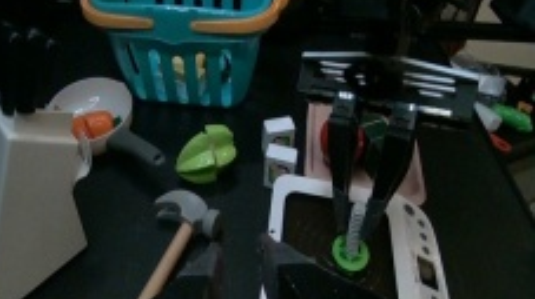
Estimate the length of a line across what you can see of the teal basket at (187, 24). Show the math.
Actual span ≈ 22.1 cm
Opposite edges: (86, 15), (262, 30)
Apparent span = √((262 - 86)² + (30 - 15)²) = 177 px
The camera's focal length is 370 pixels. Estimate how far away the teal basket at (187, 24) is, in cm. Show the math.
Depth = focal length × actual span / apparent span = 370 × 22.1 / 177 = 46.2 cm
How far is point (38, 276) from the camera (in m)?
0.37
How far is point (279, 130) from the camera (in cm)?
47.3
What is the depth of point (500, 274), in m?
0.40
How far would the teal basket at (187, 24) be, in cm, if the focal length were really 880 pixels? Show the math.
Depth = focal length × actual span / apparent span = 880 × 22.1 / 177 = 109.9 cm
